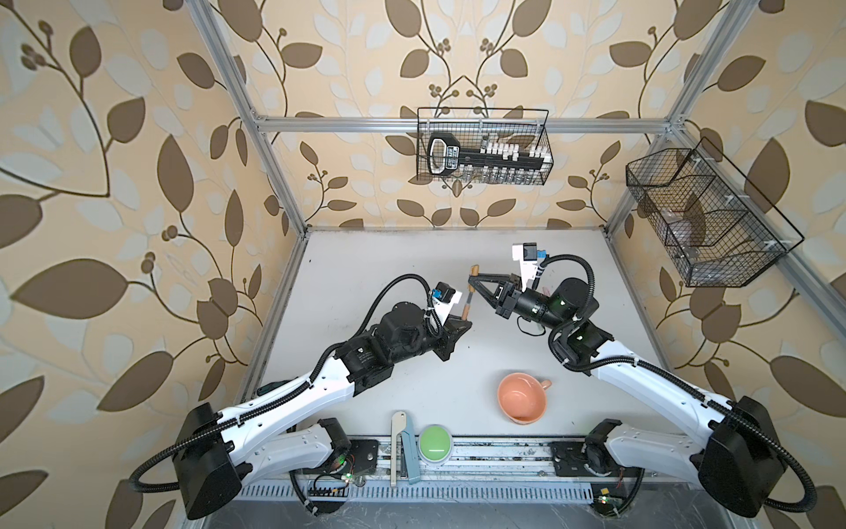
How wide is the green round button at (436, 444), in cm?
8.2
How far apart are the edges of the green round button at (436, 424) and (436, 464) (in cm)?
8.5
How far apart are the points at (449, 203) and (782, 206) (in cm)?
83.3
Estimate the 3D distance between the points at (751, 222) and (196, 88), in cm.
124.6
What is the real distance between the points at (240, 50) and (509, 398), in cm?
110.5
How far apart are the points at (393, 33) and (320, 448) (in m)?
0.920
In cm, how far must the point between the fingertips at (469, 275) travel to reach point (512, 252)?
10.1
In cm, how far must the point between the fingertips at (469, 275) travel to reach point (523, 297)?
11.5
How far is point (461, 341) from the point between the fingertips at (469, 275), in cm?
14.5
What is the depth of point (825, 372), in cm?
57.4
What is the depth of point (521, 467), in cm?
74.1
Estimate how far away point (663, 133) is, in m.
0.934
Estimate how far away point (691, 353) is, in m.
0.873
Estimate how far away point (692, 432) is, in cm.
44.5
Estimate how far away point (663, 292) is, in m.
0.990
